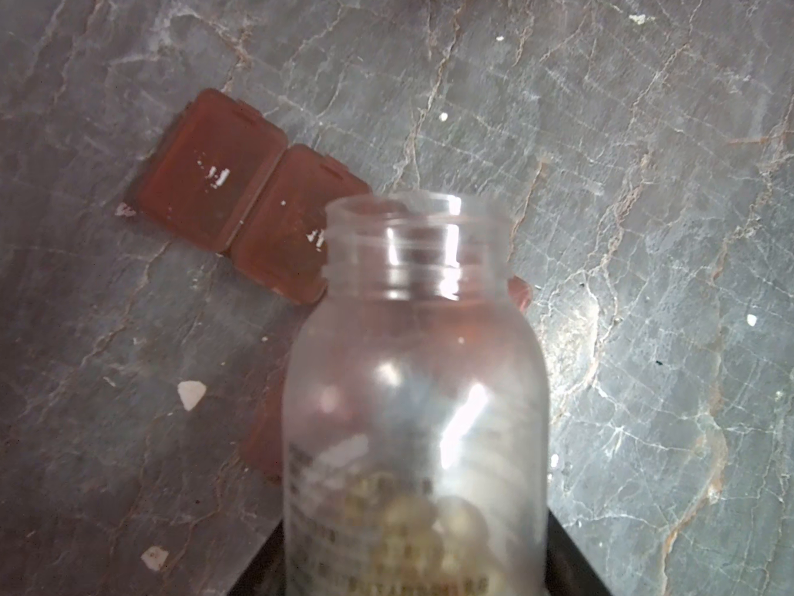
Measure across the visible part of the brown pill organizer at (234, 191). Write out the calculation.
Real size ≈ 3.6 cm
Opposite edges: (220, 254), (288, 141)
Size in pixels = √((288 - 220)² + (254 - 141)²) = 132 px
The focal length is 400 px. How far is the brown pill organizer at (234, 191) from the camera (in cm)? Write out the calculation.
Distance = focal length × real size / size in pixels = 400 × 3.6 / 132 = 10.9 cm
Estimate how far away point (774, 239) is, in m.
0.169
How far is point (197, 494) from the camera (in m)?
0.128
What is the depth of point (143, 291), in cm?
12.9
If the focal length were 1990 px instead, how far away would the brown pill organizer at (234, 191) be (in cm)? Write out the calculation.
Distance = focal length × real size / size in pixels = 1990 × 3.6 / 132 = 54.3 cm
